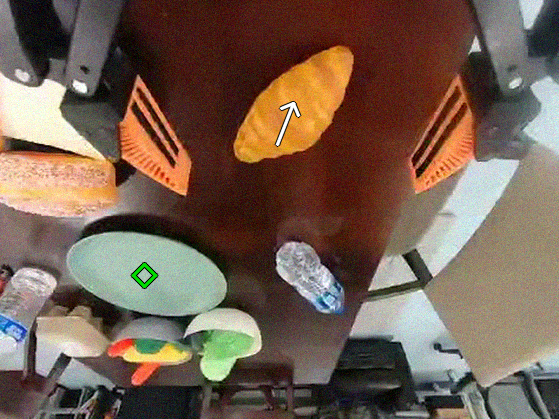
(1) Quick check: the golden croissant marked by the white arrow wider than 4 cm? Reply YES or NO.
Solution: YES
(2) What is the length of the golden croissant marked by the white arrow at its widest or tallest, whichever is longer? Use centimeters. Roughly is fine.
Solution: 14 cm
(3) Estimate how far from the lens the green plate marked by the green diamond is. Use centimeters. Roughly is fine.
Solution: 50 cm
